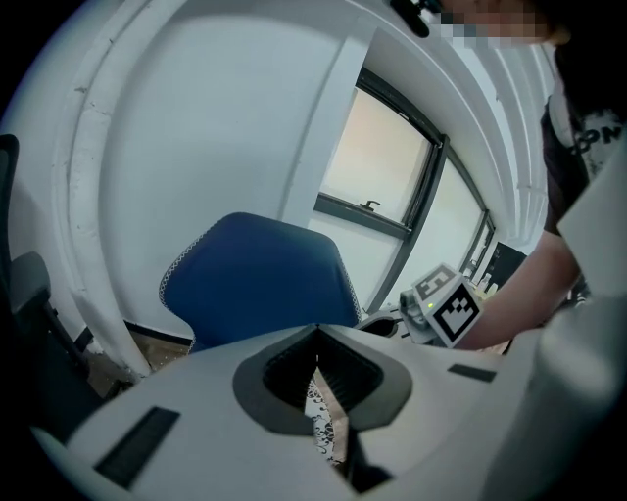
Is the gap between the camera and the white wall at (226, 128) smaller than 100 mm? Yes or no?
No

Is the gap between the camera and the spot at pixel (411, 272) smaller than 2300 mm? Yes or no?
Yes

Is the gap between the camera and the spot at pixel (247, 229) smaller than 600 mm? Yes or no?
Yes

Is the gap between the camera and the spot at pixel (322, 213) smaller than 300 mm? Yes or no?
No

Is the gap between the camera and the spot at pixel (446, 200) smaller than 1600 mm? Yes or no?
Yes

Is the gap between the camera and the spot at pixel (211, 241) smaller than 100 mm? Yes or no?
No

